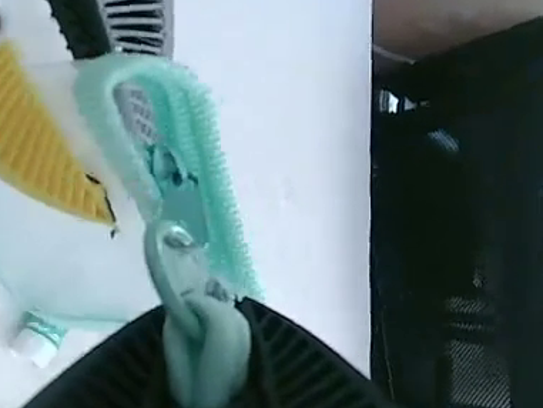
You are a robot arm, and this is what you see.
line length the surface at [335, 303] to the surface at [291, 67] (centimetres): 18.7
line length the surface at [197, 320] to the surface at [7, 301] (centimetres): 22.9
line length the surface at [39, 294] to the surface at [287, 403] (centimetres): 23.2
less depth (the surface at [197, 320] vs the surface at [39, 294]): surface at [197, 320]
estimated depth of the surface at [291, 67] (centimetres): 49.4
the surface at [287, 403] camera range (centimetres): 10.3
